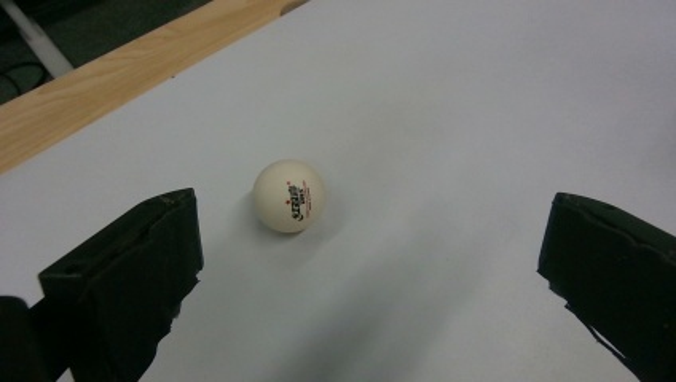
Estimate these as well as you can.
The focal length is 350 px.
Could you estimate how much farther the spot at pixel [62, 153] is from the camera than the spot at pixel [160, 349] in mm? 62
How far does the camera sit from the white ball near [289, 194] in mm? 175
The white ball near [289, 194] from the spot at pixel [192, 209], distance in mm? 95
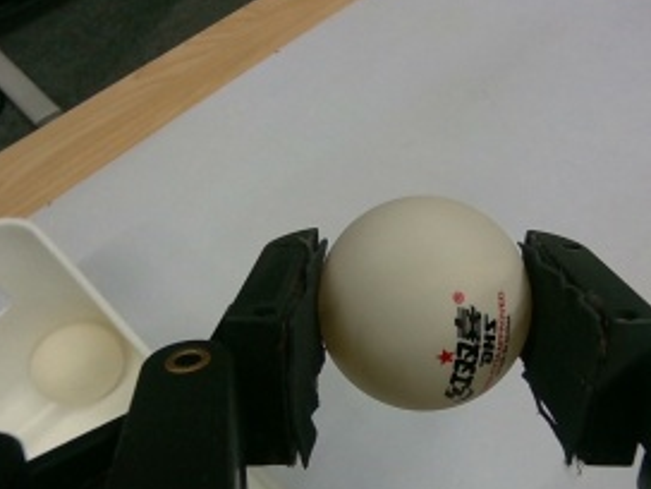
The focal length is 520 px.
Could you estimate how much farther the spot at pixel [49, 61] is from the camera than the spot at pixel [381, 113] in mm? 1157
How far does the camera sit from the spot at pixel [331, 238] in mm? 316
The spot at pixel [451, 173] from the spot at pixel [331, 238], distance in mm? 90
